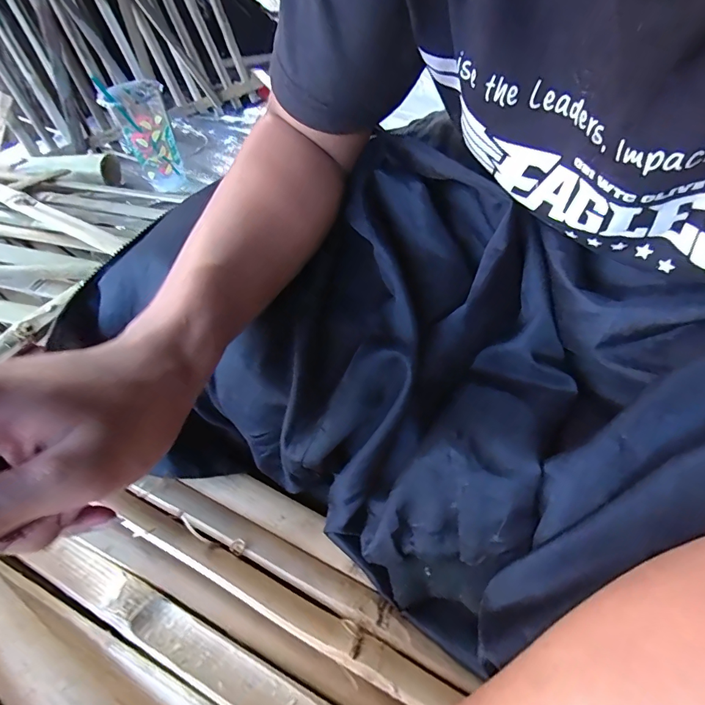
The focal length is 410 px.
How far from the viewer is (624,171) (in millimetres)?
206

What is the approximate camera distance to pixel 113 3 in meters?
0.779

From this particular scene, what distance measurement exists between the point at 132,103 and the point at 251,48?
2.438ft

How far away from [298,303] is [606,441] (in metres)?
0.210

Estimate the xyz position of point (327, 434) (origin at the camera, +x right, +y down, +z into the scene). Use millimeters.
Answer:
(-17, 54, 274)

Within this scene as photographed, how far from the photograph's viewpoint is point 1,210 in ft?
1.754

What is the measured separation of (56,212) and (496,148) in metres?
0.561

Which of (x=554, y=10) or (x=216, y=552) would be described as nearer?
(x=554, y=10)

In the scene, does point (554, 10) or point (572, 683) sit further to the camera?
point (554, 10)

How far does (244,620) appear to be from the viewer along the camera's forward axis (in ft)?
0.841

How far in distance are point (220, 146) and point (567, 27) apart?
30.74 inches

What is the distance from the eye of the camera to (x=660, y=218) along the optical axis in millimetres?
229

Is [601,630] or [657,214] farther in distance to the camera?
[657,214]

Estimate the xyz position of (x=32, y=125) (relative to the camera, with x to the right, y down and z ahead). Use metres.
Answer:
(-0.627, -0.445, 0.805)

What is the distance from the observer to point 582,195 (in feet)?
0.797

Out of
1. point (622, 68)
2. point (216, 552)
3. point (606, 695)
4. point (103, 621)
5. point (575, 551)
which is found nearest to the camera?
point (606, 695)

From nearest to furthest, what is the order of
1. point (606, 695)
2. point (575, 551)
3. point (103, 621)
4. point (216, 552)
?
point (606, 695) < point (575, 551) < point (103, 621) < point (216, 552)

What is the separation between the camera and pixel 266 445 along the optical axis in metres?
0.314

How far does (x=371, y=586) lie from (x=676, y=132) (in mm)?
309

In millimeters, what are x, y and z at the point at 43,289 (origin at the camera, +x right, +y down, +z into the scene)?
(-311, -63, 413)

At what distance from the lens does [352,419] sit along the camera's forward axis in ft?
0.897

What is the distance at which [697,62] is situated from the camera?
158 mm

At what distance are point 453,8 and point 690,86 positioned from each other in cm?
12.4
